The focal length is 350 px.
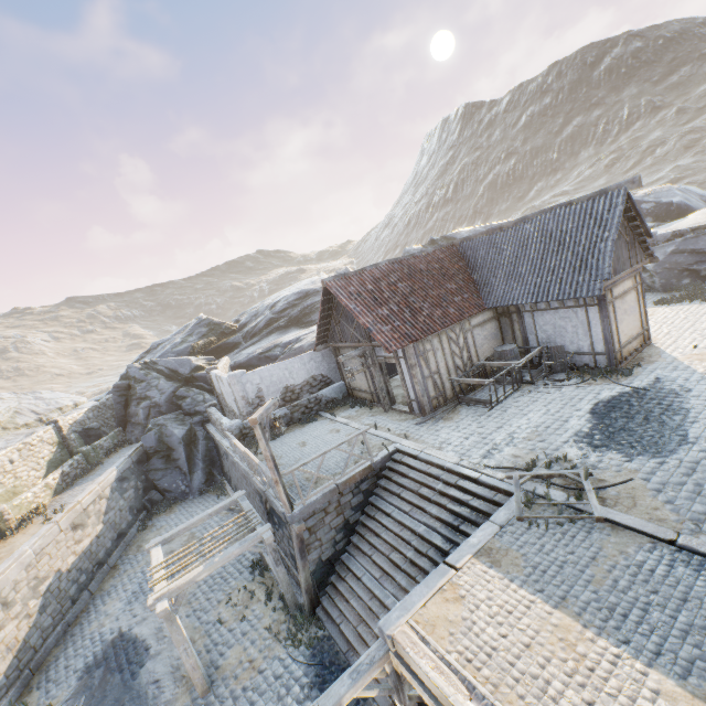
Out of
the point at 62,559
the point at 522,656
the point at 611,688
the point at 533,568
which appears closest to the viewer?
the point at 611,688

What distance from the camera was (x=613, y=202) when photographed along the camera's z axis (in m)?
11.7

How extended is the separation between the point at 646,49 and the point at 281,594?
117 metres

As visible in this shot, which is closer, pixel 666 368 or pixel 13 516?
pixel 666 368

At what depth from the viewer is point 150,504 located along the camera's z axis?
20016 mm

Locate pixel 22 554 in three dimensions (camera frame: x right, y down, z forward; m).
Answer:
(-11.55, 7.04, 12.34)

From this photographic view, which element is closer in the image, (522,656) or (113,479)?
(522,656)

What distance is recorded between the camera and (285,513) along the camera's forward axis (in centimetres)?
1003

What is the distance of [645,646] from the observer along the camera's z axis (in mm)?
4664

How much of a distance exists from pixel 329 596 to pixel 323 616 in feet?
1.63

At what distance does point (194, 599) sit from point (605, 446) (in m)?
14.0

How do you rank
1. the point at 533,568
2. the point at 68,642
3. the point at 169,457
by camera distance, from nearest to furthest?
the point at 533,568 → the point at 68,642 → the point at 169,457

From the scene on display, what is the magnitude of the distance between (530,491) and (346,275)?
10135mm

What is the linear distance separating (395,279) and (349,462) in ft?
25.3

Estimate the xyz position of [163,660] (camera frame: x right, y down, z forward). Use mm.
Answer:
(-5615, 9118, 10477)

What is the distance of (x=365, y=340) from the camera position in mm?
14289

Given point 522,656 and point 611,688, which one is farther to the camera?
point 522,656

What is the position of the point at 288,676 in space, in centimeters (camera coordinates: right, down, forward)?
(-163, 820, 894)

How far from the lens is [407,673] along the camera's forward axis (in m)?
5.50

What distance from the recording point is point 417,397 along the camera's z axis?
43.7ft

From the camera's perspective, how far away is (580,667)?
466 centimetres

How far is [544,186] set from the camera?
258 feet

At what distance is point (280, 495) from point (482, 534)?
533 centimetres
